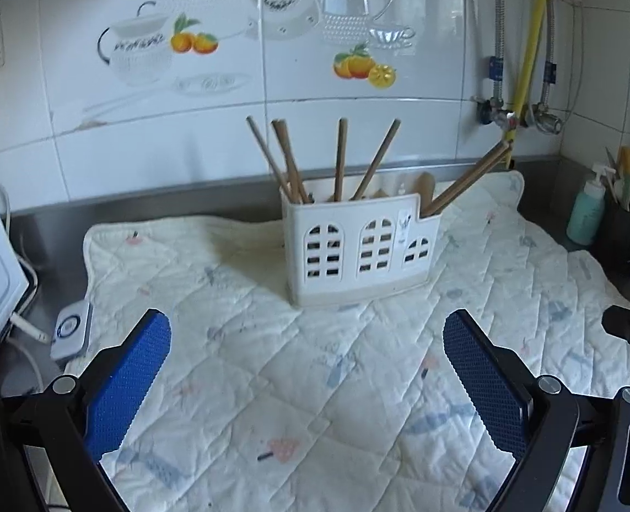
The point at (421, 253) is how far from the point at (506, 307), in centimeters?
14.5

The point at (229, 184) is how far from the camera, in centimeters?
47.4

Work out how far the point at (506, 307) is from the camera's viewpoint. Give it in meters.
0.404

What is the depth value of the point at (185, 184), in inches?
18.7

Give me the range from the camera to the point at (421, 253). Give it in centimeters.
42.4

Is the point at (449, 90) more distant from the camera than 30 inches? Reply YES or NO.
NO

